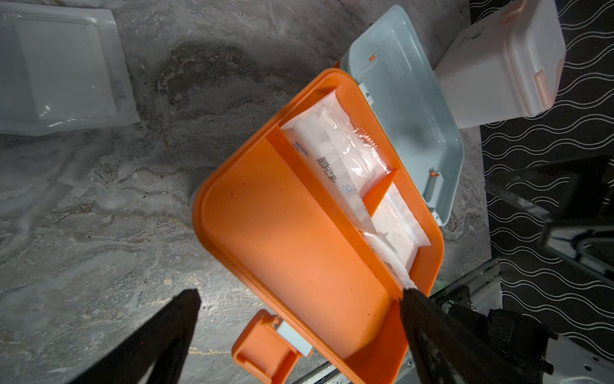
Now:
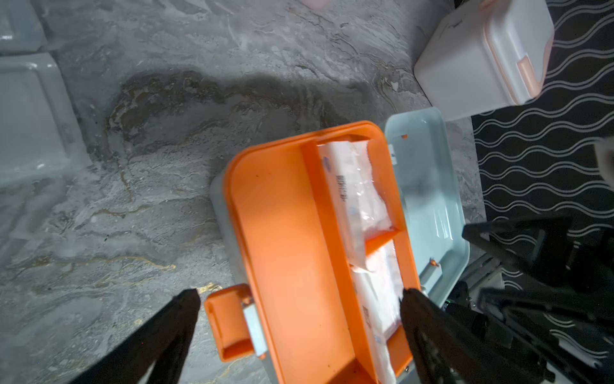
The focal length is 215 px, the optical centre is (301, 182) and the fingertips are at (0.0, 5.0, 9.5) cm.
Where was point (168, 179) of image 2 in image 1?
[205, 146]
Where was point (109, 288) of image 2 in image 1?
[144, 244]
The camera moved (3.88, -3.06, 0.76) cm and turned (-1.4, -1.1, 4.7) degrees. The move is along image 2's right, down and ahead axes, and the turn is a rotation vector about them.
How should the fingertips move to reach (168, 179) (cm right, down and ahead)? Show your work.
Same point in image 1: (205, 146)
Lens distortion: small
Without the rotation = (205, 146) rotated by (1.4, 1.1, -4.7) degrees = (207, 149)
Disparity in x = 207 - 168 = 39 px
Pixels from centre = 207 - 301 = -94 px
Depth = (focal length * move right - pixels from centre * move ahead) / disparity = (215 * 3.88 - (-94) * 0.76) / 39 = (834.2 - (-71.44)) / 39 = 905.64 / 39 = 23.2 cm
Right of the camera = (x - centre x) * depth / focal length = (168 - 301) * 23.2 / 215 = -14.4 cm
Down from the camera = (y - centre y) * depth / focal length = (179 - 182) * 23.2 / 215 = -0.3 cm
From the fingertips = (right, down, depth) - fingertips = (-14.4, -0.3, 23.2) - (0.0, 5.0, 9.5) = (-14.4, -5.3, 13.7) cm
Between the fingers? no
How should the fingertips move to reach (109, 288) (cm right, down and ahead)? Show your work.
Same point in image 1: (144, 244)
Lens distortion: small
Without the rotation = (144, 244) rotated by (1.4, 1.1, -4.7) degrees = (157, 250)
Disparity in x = 157 - 109 = 48 px
Pixels from centre = 157 - 301 = -144 px
Depth = (focal length * move right - pixels from centre * move ahead) / disparity = (215 * 3.88 - (-144) * 0.76) / 48 = (834.2 - (-109.44)) / 48 = 943.64 / 48 = 19.7 cm
Right of the camera ~ -17.7 cm
Down from the camera ~ 9.1 cm
From the fingertips = (right, down, depth) - fingertips = (-17.7, 9.1, 19.7) - (0.0, 5.0, 9.5) = (-17.7, 4.1, 10.2) cm
Between the fingers? no
